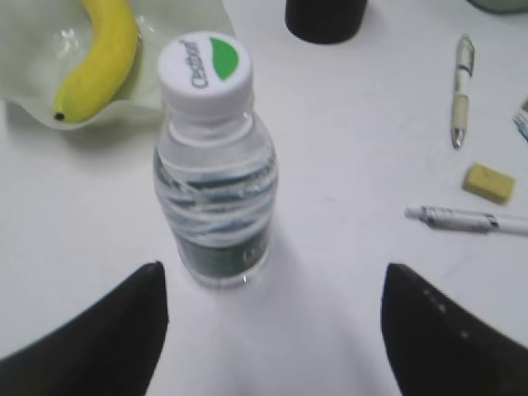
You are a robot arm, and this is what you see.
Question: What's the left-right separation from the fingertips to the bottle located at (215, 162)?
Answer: 0.022 m to the left

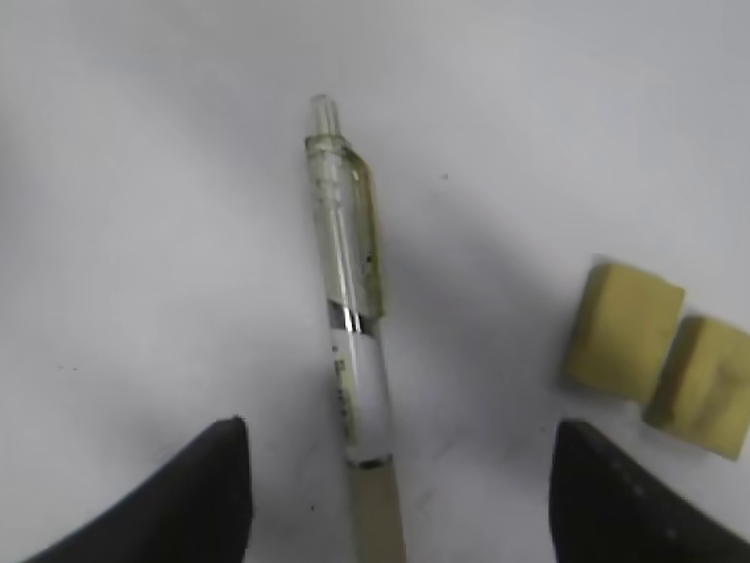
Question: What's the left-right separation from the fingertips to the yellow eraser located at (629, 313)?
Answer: 0.060 m to the right

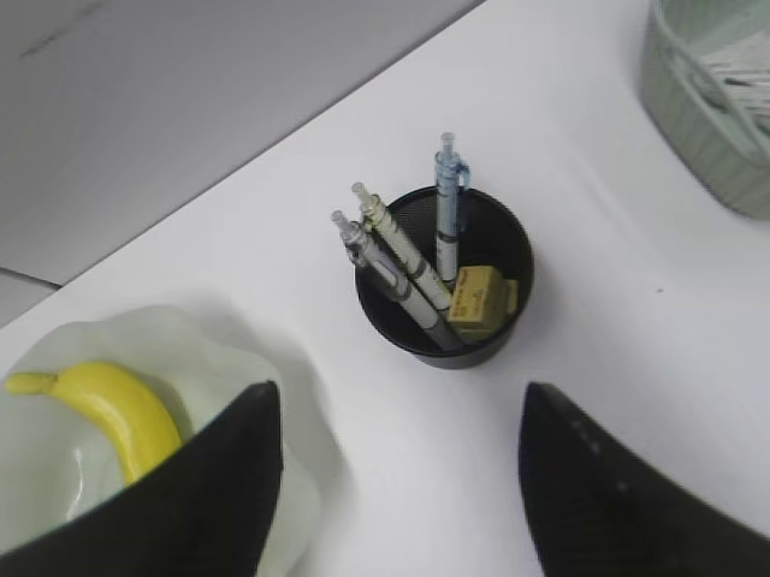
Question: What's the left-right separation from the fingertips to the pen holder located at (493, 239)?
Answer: 0.051 m to the right

